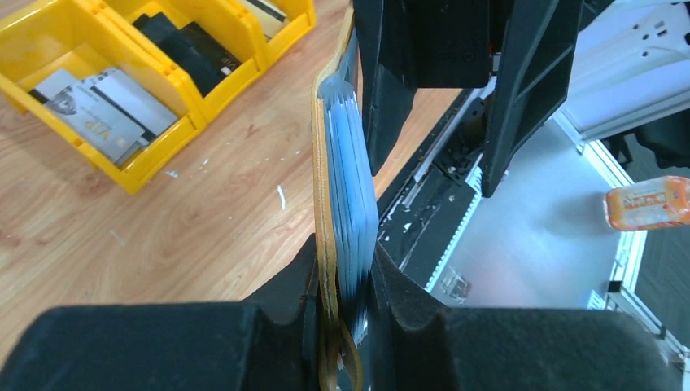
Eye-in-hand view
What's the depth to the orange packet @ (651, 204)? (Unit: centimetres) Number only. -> 72
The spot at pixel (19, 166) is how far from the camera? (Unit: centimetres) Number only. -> 36
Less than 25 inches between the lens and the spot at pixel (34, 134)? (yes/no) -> yes
